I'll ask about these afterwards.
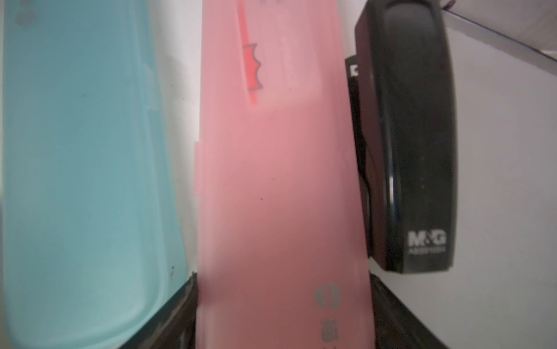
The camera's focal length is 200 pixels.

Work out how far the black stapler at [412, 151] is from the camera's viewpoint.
65 mm.
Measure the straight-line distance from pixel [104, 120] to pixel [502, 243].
208 mm.
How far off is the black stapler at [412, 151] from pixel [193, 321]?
106 mm.
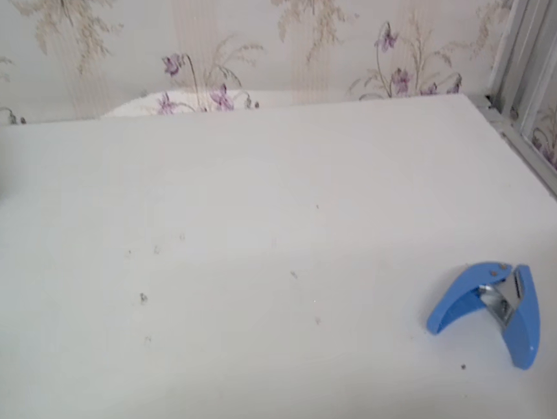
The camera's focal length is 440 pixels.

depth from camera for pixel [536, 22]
439 mm.
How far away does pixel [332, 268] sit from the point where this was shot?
273 mm.
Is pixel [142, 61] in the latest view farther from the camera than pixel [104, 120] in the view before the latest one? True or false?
True.
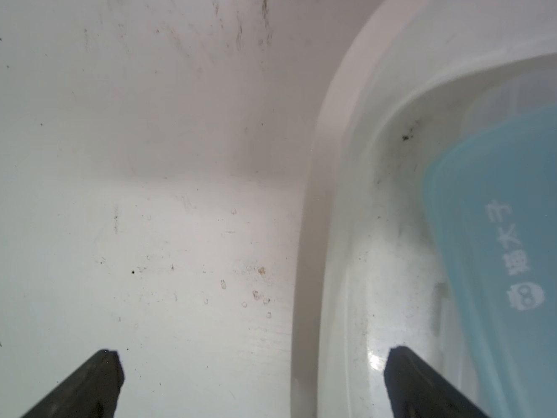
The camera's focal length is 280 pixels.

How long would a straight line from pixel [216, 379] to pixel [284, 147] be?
148 mm.
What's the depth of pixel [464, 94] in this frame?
140 mm.
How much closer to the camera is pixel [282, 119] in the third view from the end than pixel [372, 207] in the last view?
63 mm.
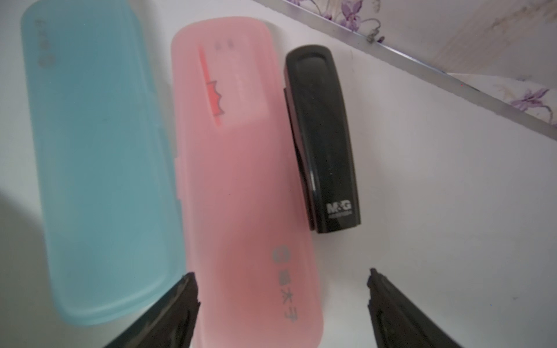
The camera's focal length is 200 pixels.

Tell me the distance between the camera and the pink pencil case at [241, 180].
125 mm.
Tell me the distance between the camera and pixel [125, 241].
118 mm.
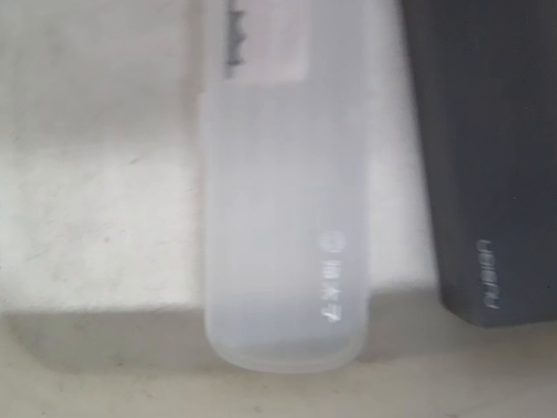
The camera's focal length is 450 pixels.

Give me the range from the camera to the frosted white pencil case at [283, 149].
230 mm.
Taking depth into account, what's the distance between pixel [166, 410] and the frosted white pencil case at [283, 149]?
138 mm.
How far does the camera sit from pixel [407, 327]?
237 mm.
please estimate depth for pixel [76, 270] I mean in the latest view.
217 mm.
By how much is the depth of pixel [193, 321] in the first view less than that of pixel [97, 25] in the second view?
342 mm.
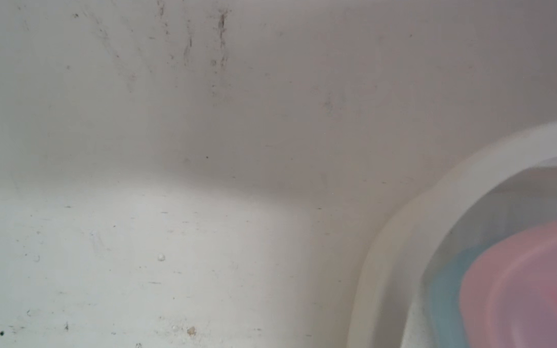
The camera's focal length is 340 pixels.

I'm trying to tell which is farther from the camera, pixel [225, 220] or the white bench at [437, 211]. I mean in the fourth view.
The white bench at [437, 211].
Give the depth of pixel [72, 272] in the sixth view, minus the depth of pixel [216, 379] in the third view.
-27 mm.
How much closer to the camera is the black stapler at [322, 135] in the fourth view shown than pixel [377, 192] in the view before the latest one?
123 mm.
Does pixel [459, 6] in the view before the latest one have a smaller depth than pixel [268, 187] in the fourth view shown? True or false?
False.
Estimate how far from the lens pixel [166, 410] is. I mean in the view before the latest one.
225 mm.
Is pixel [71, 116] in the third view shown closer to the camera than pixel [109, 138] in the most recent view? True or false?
False.
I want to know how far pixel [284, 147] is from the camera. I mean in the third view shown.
160 mm.
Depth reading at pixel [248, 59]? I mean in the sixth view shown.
167 mm.
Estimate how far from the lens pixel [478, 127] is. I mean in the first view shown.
107 mm.
